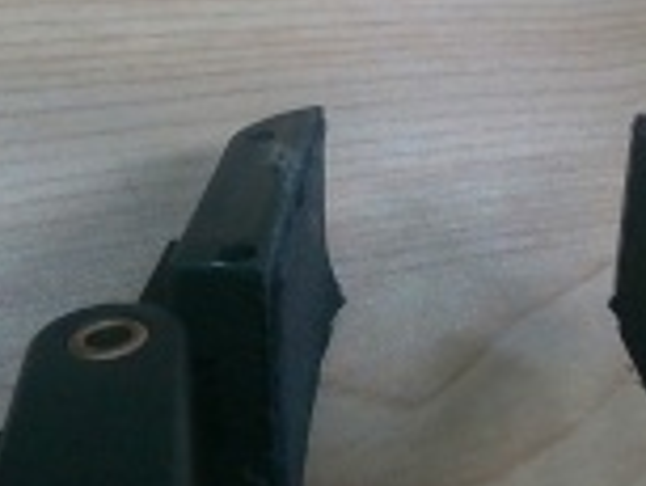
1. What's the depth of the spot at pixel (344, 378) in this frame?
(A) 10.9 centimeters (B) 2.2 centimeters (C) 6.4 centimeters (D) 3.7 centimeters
A
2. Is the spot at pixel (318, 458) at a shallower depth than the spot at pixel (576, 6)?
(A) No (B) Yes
B
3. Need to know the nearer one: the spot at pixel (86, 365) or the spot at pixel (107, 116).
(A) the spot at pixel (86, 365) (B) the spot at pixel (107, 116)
A
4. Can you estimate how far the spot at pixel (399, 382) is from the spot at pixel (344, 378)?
0.7 centimeters
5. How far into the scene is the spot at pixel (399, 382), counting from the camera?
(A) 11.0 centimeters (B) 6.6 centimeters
A
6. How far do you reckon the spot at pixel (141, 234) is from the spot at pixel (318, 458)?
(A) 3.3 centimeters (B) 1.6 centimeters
A
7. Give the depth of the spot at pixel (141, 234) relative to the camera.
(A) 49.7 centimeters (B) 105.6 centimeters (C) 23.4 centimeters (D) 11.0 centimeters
D
